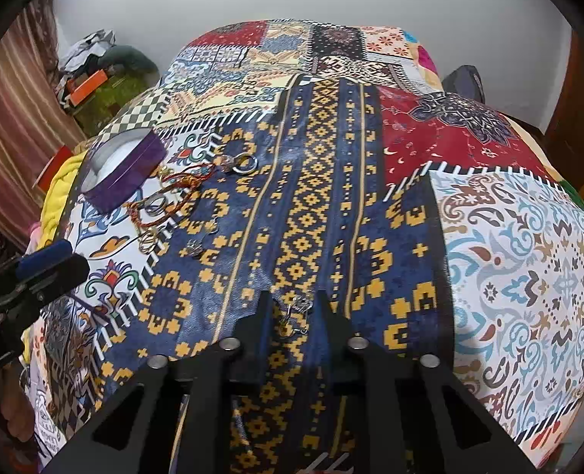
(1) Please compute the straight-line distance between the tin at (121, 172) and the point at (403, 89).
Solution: A string stretched from the tin at (121, 172) to the point at (403, 89) would measure 46 cm.
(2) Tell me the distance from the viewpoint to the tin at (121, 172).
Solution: The tin at (121, 172) sits 17 cm from the camera.
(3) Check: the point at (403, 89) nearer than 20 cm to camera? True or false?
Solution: false
